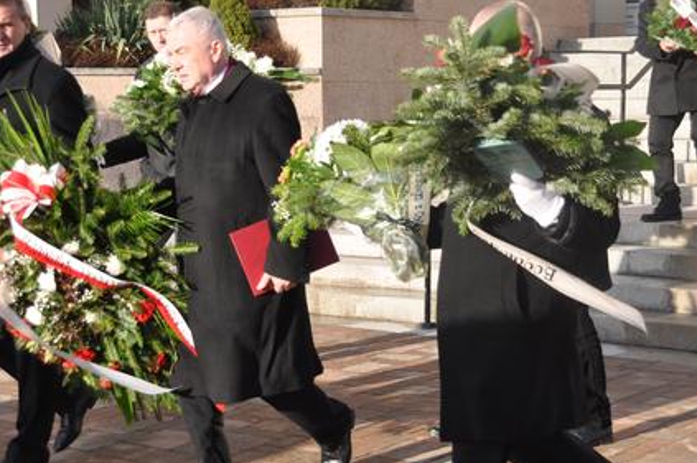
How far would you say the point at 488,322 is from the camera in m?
3.93

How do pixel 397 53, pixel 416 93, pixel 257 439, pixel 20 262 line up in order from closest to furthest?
pixel 416 93 < pixel 20 262 < pixel 257 439 < pixel 397 53

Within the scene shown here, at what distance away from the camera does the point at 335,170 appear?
14.1ft

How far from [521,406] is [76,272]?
1.88 meters

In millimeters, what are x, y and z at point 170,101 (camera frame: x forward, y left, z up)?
(5723, 736, 539)

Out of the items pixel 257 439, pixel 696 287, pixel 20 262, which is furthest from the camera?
pixel 696 287

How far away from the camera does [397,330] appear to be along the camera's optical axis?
899 cm

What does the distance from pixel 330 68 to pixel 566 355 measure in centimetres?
958

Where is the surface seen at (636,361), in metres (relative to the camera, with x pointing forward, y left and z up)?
(7.83, -1.65, -0.74)

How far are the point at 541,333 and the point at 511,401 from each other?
211 millimetres

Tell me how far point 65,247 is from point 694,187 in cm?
665

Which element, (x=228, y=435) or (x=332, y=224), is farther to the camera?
(x=228, y=435)

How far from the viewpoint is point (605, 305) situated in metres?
3.87

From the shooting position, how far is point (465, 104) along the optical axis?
3625mm

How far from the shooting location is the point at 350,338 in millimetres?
8762

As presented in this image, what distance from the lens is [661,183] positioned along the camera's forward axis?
9.42m

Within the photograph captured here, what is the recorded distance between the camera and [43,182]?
5050 mm

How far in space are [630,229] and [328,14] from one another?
4.73m

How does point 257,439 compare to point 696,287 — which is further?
point 696,287

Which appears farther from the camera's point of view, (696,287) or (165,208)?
(696,287)

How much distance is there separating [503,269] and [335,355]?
4.42 metres

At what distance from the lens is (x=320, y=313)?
382 inches

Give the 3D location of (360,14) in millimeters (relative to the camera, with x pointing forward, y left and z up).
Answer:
(13508, -114, 2135)
